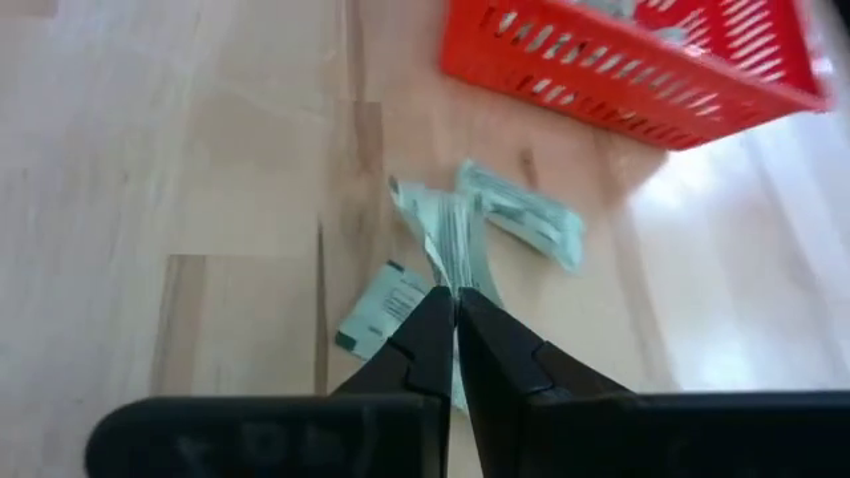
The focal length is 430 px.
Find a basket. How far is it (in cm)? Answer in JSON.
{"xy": [586, 64], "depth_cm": 15.7}
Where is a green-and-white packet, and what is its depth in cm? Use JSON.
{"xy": [529, 214], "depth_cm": 15.7}
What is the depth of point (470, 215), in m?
0.15
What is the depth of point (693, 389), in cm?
16.4
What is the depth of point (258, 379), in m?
0.12
